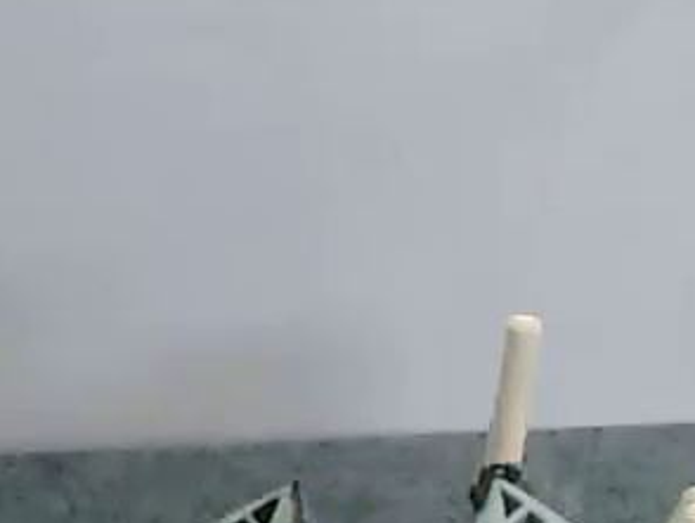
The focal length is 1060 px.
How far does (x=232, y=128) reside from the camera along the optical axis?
347mm

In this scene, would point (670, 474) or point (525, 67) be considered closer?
point (525, 67)

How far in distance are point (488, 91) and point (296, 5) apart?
6.8 cm

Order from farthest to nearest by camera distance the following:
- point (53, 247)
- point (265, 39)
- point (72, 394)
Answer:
point (72, 394) > point (53, 247) > point (265, 39)

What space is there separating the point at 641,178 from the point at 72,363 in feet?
0.715

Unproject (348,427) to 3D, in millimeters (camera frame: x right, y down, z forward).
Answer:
(1, 68, 436)

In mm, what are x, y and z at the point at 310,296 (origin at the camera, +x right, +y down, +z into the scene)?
(-14, 13, 393)

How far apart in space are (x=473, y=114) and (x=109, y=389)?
174 mm

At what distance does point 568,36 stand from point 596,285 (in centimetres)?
10.5

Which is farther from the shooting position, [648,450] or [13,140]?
[648,450]

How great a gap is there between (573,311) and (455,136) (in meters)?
0.096

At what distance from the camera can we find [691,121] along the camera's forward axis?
14.33 inches

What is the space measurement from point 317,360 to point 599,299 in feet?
0.362

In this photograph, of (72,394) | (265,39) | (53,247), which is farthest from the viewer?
(72,394)

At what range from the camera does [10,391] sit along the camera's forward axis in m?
0.404

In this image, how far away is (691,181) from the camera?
1.245 ft

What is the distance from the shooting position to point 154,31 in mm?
324

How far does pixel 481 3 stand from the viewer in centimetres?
33.0

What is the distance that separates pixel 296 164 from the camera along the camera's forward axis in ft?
1.173

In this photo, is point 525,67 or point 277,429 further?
point 277,429

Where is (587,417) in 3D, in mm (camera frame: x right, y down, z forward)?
(101, 66, 447)

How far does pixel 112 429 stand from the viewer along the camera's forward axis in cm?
42.1

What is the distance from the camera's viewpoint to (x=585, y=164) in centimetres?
37.1
